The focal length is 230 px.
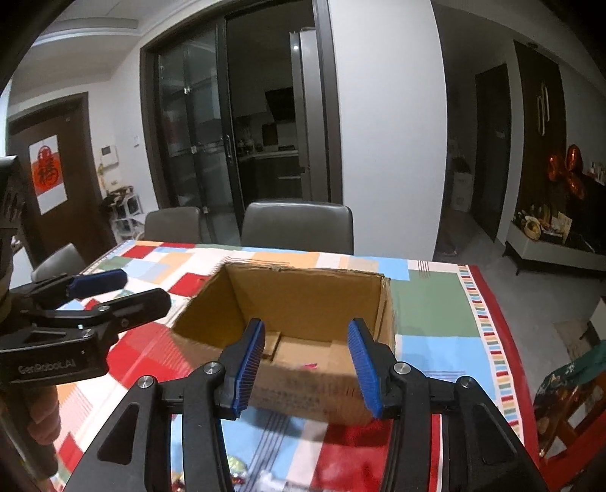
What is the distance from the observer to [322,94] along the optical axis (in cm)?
109.9

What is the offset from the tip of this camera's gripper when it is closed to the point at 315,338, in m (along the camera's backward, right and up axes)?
(-0.242, 0.014, -0.091)

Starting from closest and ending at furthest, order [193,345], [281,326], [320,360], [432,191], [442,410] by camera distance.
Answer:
1. [442,410]
2. [193,345]
3. [320,360]
4. [281,326]
5. [432,191]

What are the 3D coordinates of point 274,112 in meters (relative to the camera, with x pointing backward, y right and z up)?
(-3.025, -0.485, 2.256)

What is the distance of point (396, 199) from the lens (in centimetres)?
123.5

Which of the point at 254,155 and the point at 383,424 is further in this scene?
the point at 254,155

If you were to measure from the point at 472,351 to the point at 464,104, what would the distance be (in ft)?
11.534

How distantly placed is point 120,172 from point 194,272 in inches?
80.01

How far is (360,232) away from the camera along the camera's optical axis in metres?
1.409

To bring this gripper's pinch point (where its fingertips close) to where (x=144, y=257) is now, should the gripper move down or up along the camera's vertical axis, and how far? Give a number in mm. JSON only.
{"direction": "up", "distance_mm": 47}

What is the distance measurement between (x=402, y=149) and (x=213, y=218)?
1.490 m

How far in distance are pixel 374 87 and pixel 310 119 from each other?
0.489 meters

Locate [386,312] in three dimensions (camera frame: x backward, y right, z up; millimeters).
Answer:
(-243, 88, -57)

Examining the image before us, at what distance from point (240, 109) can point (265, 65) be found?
2.784ft

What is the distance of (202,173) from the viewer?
5.238ft

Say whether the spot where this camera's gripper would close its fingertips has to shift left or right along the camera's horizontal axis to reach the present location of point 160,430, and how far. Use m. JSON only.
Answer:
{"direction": "left", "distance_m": 0.050}

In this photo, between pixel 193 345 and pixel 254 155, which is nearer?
pixel 193 345

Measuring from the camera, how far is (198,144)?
1.470 metres

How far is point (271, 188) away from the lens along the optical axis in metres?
3.481

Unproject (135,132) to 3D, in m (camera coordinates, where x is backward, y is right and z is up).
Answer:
(-1.383, -1.480, 1.111)

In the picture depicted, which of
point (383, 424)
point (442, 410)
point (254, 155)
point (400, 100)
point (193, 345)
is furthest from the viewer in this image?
point (254, 155)

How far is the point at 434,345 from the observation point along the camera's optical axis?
345 millimetres

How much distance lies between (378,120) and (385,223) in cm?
61.0

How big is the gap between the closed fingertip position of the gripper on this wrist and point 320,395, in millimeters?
119

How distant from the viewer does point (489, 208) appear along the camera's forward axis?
217.8cm

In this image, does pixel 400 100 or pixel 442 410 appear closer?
pixel 442 410

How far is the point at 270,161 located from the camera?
128.38 inches
